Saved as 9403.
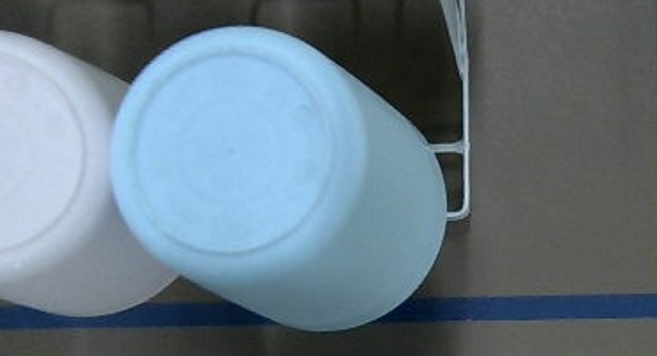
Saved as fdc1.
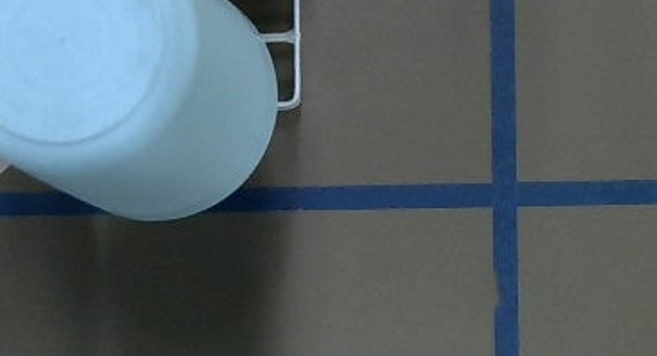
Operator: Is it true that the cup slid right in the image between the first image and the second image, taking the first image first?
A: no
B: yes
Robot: A
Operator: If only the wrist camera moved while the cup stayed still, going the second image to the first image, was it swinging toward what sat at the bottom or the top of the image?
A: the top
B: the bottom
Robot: A
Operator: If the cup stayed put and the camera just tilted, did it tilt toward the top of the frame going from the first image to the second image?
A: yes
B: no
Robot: B
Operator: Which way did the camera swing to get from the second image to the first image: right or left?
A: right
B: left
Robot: B
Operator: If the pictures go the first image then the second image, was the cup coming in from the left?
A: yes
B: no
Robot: B
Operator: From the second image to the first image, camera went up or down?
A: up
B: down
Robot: A
